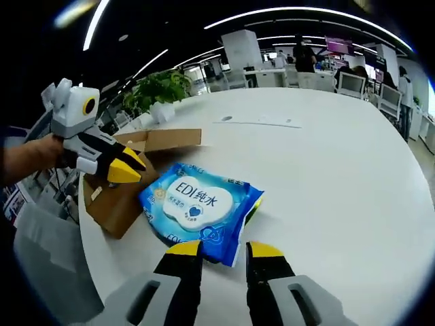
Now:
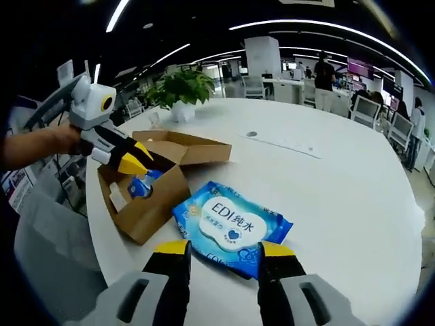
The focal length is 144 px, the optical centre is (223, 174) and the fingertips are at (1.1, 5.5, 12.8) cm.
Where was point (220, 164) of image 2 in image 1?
[192, 149]
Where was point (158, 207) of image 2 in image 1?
[128, 195]
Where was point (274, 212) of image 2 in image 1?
[240, 182]
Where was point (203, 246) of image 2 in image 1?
[166, 228]
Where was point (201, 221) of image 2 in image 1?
[165, 202]
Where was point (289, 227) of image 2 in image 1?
[259, 196]
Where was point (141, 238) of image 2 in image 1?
[116, 229]
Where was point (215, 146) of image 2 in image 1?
[183, 131]
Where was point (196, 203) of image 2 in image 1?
[162, 186]
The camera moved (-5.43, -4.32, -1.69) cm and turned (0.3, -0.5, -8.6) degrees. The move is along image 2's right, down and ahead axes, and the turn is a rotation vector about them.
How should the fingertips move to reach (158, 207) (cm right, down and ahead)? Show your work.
Match in image 1: (128, 195)
Lens distortion: too large to triangulate
Depth ≈ 23.3 cm
Right of the camera ≈ -11.5 cm
Down from the camera ≈ 5.8 cm
From the fingertips = (right, down, depth) - fingertips = (-11.5, 5.8, 23.3) - (1.1, 5.5, 12.8) = (-12.6, 0.3, 10.5) cm
Is that point where the fingertips would close? no
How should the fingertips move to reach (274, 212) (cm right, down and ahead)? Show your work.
Match in image 1: (240, 182)
Lens distortion: too large to triangulate
Depth ≈ 20.1 cm
Right of the camera ≈ 7.7 cm
Down from the camera ≈ 5.7 cm
From the fingertips = (right, down, depth) - fingertips = (7.7, 5.7, 20.1) - (1.1, 5.5, 12.8) = (6.6, 0.2, 7.3) cm
Is that point where the fingertips would close? no
